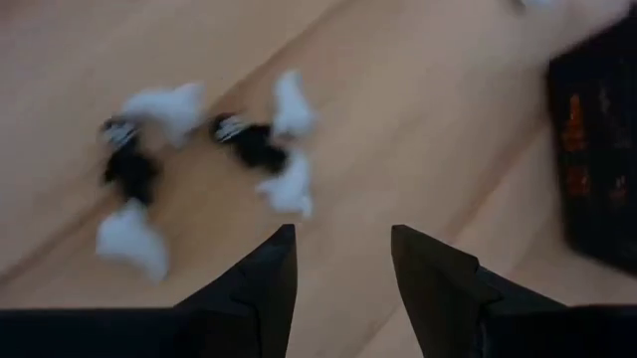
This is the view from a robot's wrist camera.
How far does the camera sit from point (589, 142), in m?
0.188
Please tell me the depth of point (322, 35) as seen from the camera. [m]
0.158
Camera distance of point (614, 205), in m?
0.180
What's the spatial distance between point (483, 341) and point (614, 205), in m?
0.183
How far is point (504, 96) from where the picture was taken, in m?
0.198
